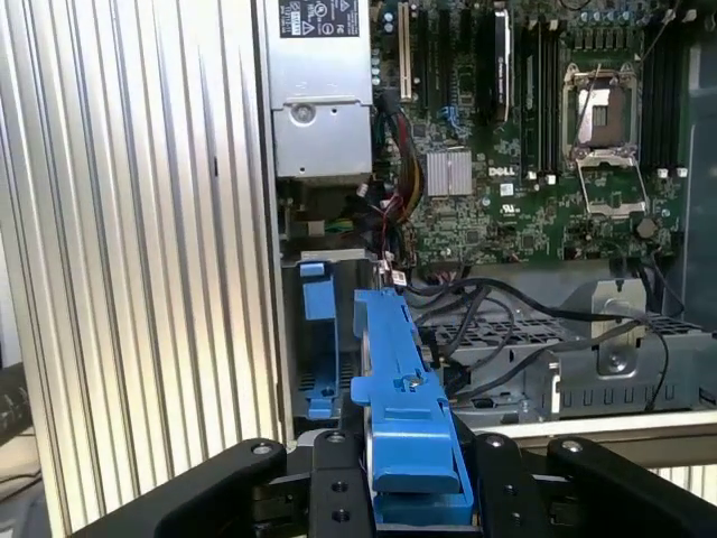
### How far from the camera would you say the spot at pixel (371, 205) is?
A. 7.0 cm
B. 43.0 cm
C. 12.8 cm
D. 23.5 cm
B

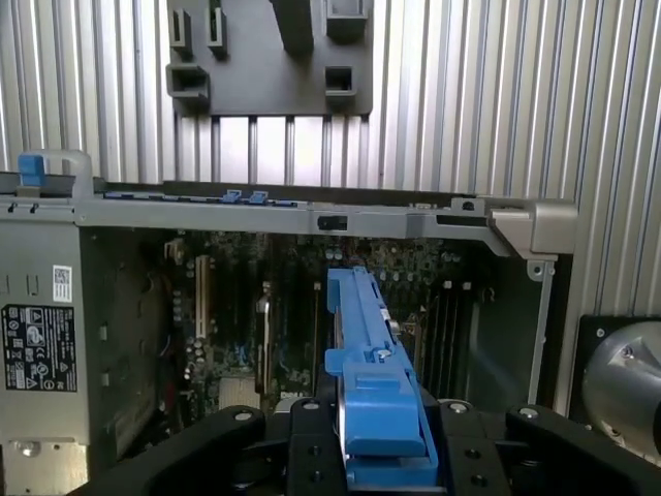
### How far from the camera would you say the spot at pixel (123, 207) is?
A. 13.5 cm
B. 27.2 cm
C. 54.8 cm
B

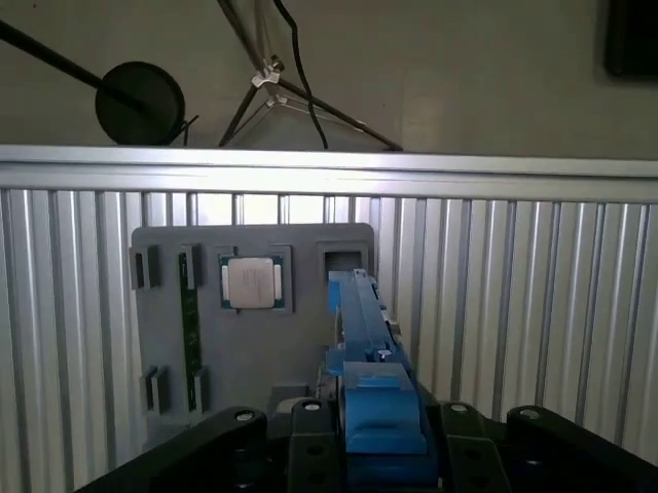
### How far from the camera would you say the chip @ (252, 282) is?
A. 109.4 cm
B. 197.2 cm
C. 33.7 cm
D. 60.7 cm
C

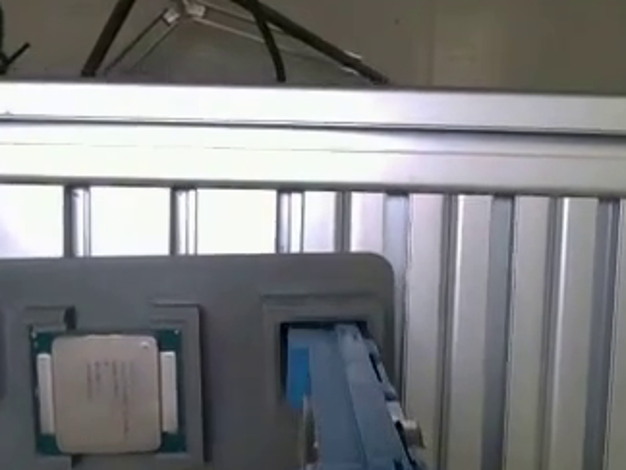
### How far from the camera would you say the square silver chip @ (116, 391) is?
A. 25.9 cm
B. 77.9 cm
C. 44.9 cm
A

